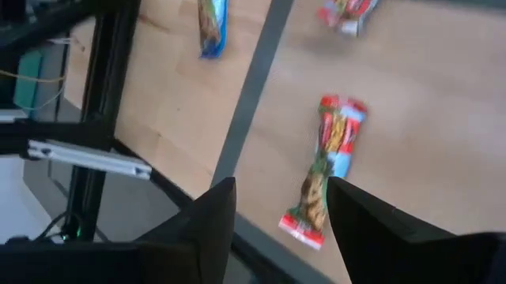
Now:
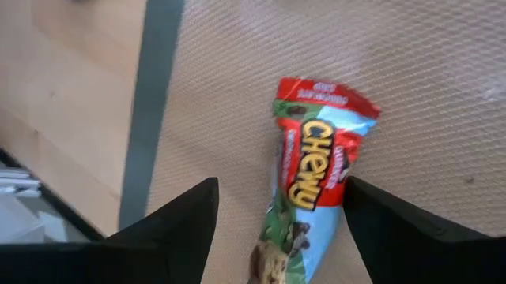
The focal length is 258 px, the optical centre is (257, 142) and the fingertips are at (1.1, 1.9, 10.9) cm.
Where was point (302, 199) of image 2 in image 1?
[331, 150]
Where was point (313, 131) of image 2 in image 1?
[337, 119]
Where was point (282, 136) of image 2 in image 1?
[322, 122]
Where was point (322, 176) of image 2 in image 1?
[341, 139]
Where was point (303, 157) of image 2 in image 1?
[332, 130]
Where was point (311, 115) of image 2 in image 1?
[337, 112]
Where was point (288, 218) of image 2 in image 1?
[324, 159]
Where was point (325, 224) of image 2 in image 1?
[342, 162]
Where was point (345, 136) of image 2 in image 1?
[352, 120]
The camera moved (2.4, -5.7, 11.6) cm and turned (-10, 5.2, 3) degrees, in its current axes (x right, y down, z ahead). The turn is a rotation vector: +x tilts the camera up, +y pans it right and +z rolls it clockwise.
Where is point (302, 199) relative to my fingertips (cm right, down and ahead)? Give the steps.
Same point in image 1: (331, 150)
Lens distortion: small
Corrected for the turn = (331, 150) rotated by (10, -5.2, -3) degrees = (306, 102)
Shift in y = 102 - 199 = -97 px
Pixels from centre = 102 - 142 = -40 px
Depth = (focal length * move down - pixels from centre * move ahead) / shift = (258 * (-5.7) - (-40) * 11.6) / (-97) = (-1470.6 - (-464)) / (-97) = -1006.6 / (-97) = 10.4 cm
Right of the camera = (x - centre x) * depth / focal length = (302 - 257) * 10.4 / 258 = 1.8 cm
Down from the camera = (y - centre y) * depth / focal length = (199 - 142) * 10.4 / 258 = 2.3 cm
Offset = (right, down, depth) - fingertips = (1.8, 2.3, 10.4) - (1.1, 1.9, 10.9) = (0.7, 0.4, -0.5) cm
Would closing now pinch that exact spot? yes
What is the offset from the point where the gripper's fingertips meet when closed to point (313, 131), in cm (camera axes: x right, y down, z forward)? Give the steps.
Same point in image 1: (337, 119)
Lens distortion: small
Corrected for the turn = (337, 119) rotated by (10, -5.2, -3) degrees = (312, 70)
Shift in y = 70 - 131 = -61 px
Pixels from centre = 70 - 142 = -72 px
Depth = (focal length * move down - pixels from centre * move ahead) / shift = (258 * (-5.7) - (-72) * 11.6) / (-61) = (-1470.6 - (-835.2)) / (-61) = -635.4 / (-61) = 10.4 cm
Right of the camera = (x - centre x) * depth / focal length = (313 - 257) * 10.4 / 258 = 2.3 cm
Down from the camera = (y - centre y) * depth / focal length = (131 - 142) * 10.4 / 258 = -0.4 cm
Offset = (right, down, depth) - fingertips = (2.3, -0.4, 10.4) - (1.1, 1.9, 10.9) = (1.2, -2.3, -0.5) cm
Would closing now pinch that exact spot? no
